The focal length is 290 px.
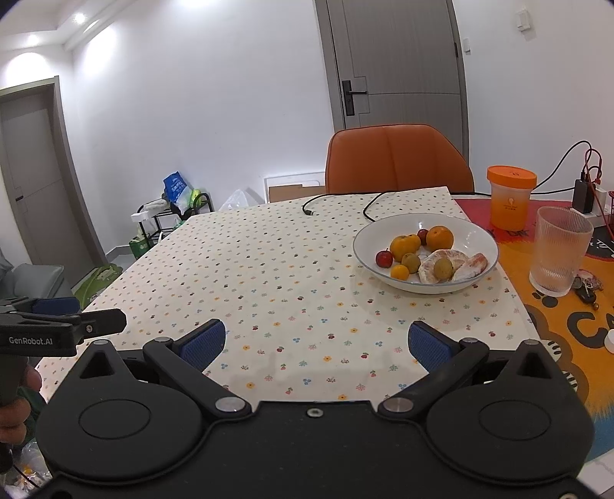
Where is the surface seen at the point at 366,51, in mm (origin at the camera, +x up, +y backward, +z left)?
(1255, -1438, -319)

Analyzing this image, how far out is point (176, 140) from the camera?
1894mm

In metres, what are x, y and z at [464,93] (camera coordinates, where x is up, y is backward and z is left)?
(1.029, -1.446, -0.959)

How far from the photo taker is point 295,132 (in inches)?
69.98

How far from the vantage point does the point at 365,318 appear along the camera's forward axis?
32.0cm

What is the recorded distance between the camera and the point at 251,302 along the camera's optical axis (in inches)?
14.97

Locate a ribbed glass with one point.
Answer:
(558,251)

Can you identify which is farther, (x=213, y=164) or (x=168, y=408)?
(x=213, y=164)

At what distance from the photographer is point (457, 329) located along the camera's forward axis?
0.912 ft

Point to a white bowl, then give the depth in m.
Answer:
(476, 230), 0.389 m

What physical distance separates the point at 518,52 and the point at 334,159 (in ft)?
3.23

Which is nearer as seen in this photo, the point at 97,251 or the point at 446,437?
the point at 446,437

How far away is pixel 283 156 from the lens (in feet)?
6.13

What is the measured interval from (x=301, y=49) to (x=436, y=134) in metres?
1.25

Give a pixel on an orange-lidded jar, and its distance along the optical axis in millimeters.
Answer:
(510, 198), 420 millimeters

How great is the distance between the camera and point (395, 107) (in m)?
1.59

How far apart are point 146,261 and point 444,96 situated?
183.4cm

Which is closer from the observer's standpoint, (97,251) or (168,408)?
(168,408)

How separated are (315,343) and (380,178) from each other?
0.63 m

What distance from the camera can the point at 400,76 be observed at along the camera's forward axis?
148.9 cm
